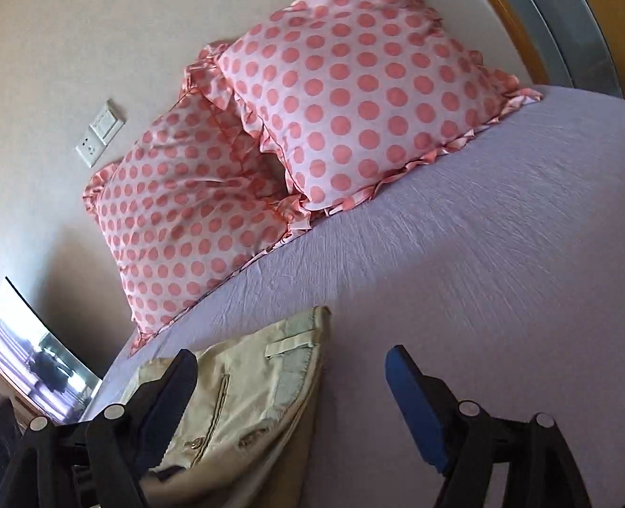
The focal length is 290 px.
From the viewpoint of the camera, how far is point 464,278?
0.615ft

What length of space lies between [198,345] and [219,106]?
0.433 meters

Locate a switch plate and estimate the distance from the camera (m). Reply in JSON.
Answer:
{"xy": [100, 132], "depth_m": 0.537}

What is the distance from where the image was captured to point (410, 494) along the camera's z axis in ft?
0.316

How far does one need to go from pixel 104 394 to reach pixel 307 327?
59.6 centimetres

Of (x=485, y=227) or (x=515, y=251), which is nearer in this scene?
(x=515, y=251)

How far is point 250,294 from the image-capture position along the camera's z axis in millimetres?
397

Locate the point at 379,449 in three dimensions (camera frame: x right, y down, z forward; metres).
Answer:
(0.038, 0.103, 0.127)

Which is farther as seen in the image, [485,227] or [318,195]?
[318,195]

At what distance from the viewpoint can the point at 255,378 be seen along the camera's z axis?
0.199m

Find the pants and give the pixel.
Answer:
(246, 421)

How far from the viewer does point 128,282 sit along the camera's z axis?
1.791ft

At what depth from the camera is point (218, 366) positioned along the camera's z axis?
0.786 feet

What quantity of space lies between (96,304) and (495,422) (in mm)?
1116

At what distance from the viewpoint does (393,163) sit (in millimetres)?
382

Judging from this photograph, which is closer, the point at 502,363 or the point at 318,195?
the point at 502,363

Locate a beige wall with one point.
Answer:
(33,71)

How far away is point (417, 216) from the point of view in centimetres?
29.0

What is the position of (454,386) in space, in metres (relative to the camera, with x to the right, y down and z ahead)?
(0.078, 0.069, 0.131)

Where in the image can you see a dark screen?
(42, 364)

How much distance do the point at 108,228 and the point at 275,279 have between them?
1.597ft
